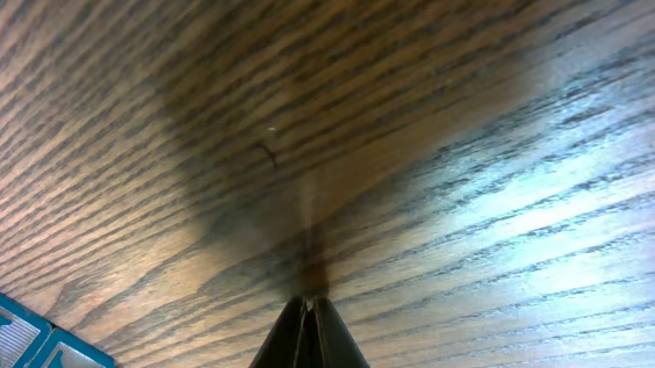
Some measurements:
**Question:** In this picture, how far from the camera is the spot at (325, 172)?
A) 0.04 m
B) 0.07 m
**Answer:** B

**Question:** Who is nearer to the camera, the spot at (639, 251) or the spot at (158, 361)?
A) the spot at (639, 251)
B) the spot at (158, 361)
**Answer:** A

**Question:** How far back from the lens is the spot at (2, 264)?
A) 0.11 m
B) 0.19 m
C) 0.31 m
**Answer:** A

